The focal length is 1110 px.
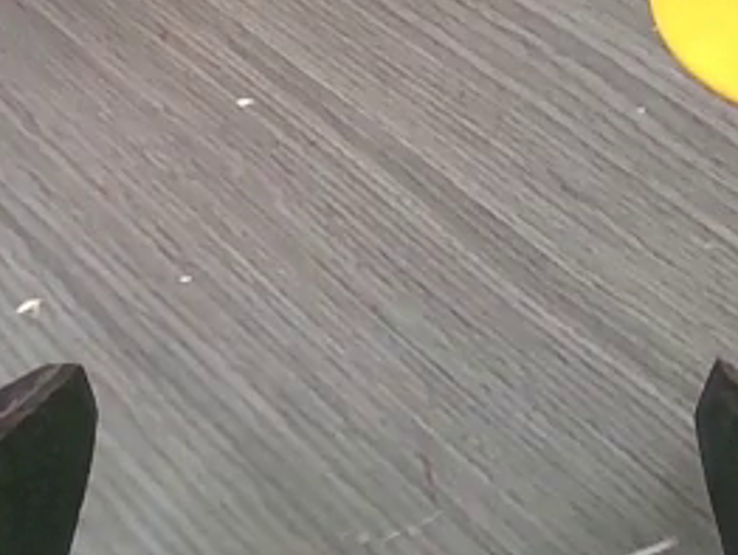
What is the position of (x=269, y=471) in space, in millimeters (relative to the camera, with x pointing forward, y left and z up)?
(212, 19, -37)

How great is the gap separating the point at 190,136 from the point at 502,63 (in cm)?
7.2

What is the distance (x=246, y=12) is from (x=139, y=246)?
0.215 feet

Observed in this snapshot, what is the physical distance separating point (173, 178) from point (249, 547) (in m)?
0.09

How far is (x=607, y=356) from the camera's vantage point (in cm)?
21.1

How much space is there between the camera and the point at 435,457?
0.21m

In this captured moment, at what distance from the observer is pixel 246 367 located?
0.730ft

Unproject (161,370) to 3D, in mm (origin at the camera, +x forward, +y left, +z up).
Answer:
(225, 42, -19)

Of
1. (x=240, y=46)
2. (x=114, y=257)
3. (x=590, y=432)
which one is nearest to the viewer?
(x=590, y=432)

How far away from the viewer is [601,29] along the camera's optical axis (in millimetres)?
246

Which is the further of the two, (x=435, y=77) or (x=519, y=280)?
(x=435, y=77)

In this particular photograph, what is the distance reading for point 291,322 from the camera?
0.23 m

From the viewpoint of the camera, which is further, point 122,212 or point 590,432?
point 122,212

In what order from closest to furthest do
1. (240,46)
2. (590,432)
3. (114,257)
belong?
(590,432), (114,257), (240,46)

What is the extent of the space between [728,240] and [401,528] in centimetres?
8.6

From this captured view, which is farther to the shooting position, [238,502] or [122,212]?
[122,212]

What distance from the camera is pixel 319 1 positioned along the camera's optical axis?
0.864ft

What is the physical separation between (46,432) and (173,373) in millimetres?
90

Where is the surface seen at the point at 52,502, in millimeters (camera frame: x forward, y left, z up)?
(137, 39, -28)

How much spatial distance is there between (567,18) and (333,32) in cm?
5.4

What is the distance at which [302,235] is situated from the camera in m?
0.23

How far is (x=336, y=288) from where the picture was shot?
0.23 m

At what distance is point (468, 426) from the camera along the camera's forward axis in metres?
0.21
